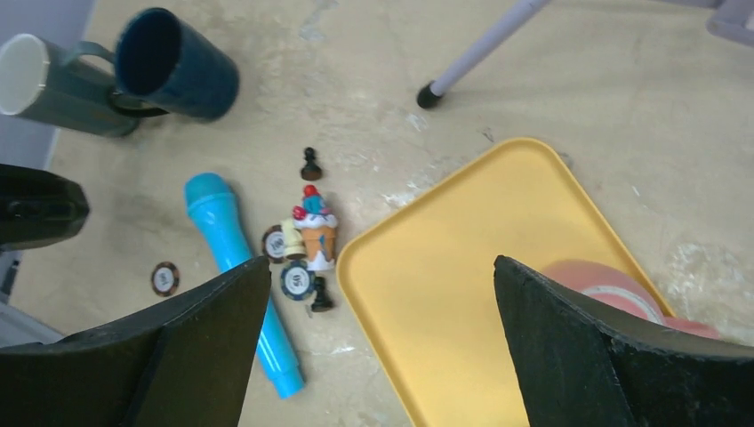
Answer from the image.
Fill the blank with left or right so the sentence is incorrect for the camera view: 'The gripper is not to the ___ of the dark blue cup.'
Right
Would the dark blue cup be right of centre in a horizontally flipped copy of this image?
Yes
